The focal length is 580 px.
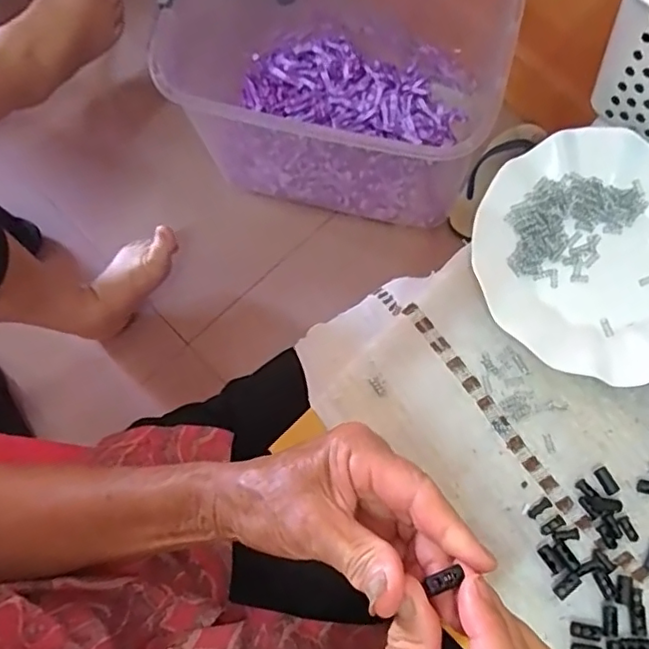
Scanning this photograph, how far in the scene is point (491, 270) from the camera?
1.328ft

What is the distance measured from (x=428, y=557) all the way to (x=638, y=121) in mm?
353

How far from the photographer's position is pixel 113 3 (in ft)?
2.46

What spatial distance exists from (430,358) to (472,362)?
30 mm

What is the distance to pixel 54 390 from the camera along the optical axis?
106.9 centimetres

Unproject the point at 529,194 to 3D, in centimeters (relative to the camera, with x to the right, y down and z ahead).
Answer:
(15.0, -9.2, 42.3)

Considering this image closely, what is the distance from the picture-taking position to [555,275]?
0.41 meters

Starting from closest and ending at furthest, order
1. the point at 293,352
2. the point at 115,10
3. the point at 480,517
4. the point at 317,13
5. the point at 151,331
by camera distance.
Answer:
the point at 480,517 → the point at 293,352 → the point at 115,10 → the point at 151,331 → the point at 317,13

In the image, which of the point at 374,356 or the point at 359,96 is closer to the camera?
the point at 374,356

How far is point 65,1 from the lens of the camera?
729 millimetres

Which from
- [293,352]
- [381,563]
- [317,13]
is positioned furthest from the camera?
[317,13]

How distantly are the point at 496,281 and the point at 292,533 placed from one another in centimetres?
23.0

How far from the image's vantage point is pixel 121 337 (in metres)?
0.96

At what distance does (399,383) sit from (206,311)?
63.5cm

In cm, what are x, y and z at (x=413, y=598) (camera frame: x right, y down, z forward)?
(3.9, 11.9, 23.8)

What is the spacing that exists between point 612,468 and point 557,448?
0.04m

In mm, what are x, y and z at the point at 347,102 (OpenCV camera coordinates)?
(44, -357, 1009)

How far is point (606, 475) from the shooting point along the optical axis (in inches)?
14.22

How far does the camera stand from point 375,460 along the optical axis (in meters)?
0.28

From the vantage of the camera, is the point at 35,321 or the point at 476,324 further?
the point at 35,321

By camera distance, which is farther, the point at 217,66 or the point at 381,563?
the point at 217,66

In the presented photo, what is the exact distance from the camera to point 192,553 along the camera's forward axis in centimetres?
43.6

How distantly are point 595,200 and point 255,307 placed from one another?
2.155 feet
